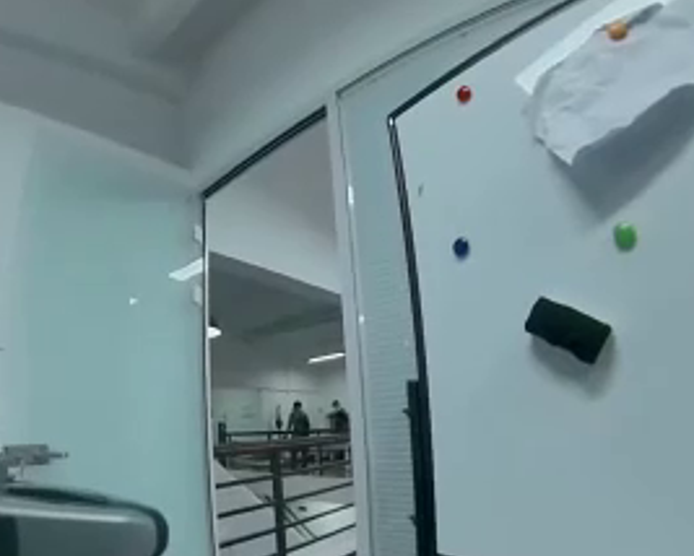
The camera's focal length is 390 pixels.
Q1. Pixel (651, 292) closer than 200 mm to the lens?
A1. no

Q2. How far does the camera sit from pixel (448, 113) (millimetres)?
A2. 762 mm

Q3. How much is the distance from pixel (651, 292) to pixel (476, 341) (millimetres)?
A3. 259 mm

